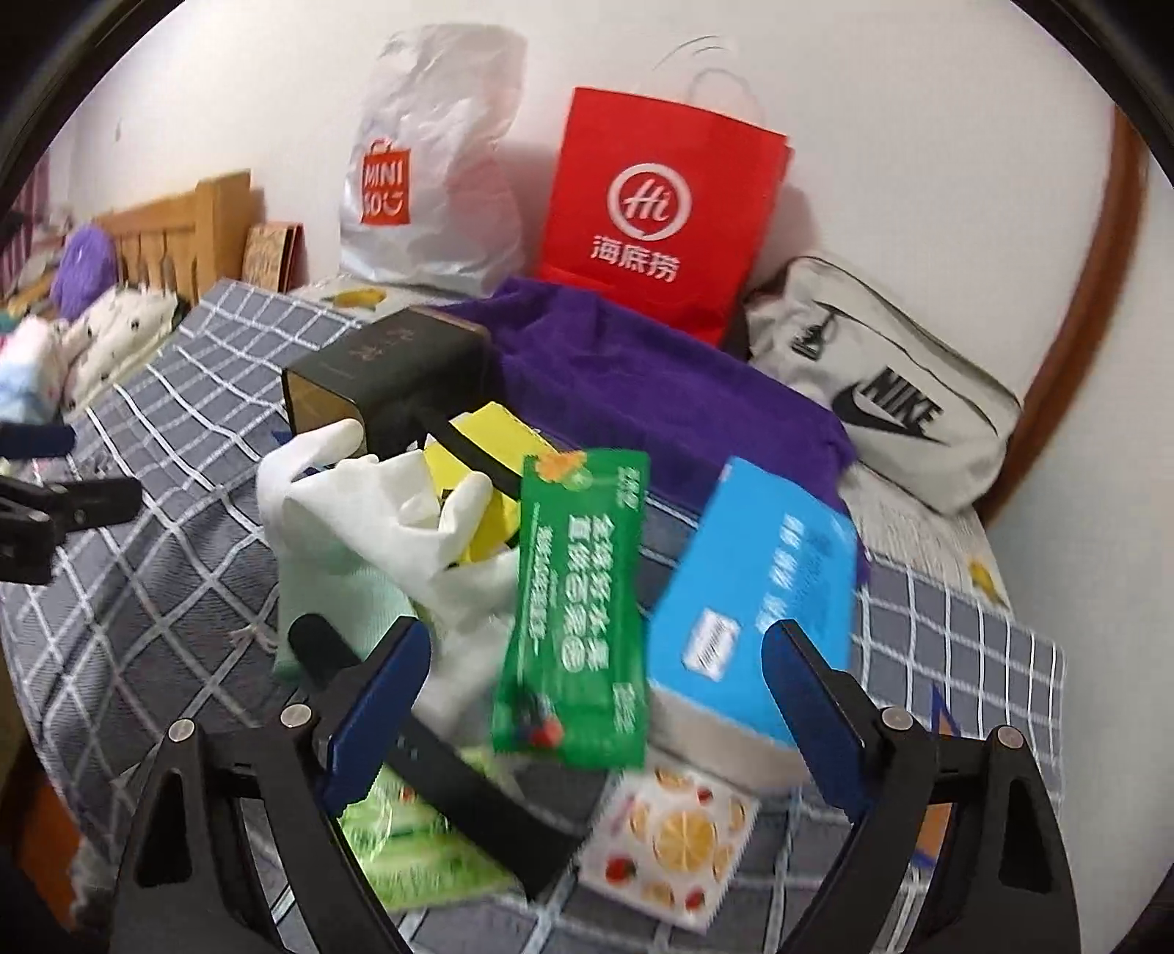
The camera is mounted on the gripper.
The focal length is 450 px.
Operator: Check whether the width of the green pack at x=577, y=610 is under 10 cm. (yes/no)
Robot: Yes
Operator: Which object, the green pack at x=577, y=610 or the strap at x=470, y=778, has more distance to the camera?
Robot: The green pack
